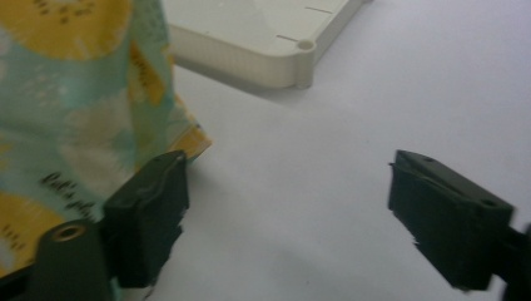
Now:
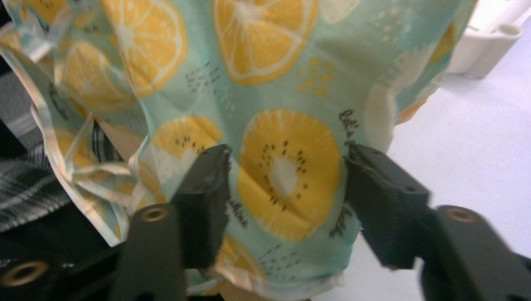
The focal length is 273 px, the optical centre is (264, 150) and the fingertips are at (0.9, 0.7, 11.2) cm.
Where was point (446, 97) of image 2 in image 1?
[277, 109]
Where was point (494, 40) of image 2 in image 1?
[296, 56]
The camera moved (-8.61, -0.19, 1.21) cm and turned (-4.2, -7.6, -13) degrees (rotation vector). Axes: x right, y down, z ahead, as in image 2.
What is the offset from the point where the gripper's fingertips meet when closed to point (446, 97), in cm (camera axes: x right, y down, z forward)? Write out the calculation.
In image 1: (277, 109)
Lens distortion: small
Without the rotation = (277, 109) rotated by (4.2, 7.6, 13) degrees = (325, 96)
Disparity in x = 325 - 446 = -121 px
Pixels from centre = 325 - 264 = 61 px
Depth = (focal length * move right - pixels from centre * move ahead) / disparity = (273 * (-8.61) - 61 * 1.21) / (-121) = (-2350.53 - 73.81) / (-121) = -2424.34 / (-121) = 20.0 cm
Right of the camera = (x - centre x) * depth / focal length = (446 - 264) * 20.0 / 273 = 13.3 cm
Down from the camera = (y - centre y) * depth / focal length = (97 - 150) * 20.0 / 273 = -3.9 cm
From the fingertips = (right, down, depth) - fingertips = (13.3, -3.9, 20.0) - (0.9, 0.7, 11.2) = (12.4, -4.6, 8.8) cm
Between the fingers? no
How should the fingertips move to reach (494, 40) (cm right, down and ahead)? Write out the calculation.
In image 1: (296, 56)
Lens distortion: small
Without the rotation = (296, 56) rotated by (4.2, 7.6, 13) degrees = (359, 44)
Disparity in x = 359 - 494 = -135 px
Pixels from centre = 359 - 264 = 95 px
Depth = (focal length * move right - pixels from centre * move ahead) / disparity = (273 * (-8.61) - 95 * 1.21) / (-135) = (-2350.53 - 114.95) / (-135) = -2465.48 / (-135) = 18.3 cm
Right of the camera = (x - centre x) * depth / focal length = (494 - 264) * 18.3 / 273 = 15.4 cm
Down from the camera = (y - centre y) * depth / focal length = (40 - 150) * 18.3 / 273 = -7.4 cm
From the fingertips = (right, down, depth) - fingertips = (15.4, -7.4, 18.3) - (0.9, 0.7, 11.2) = (14.5, -8.1, 7.1) cm
Between the fingers? no
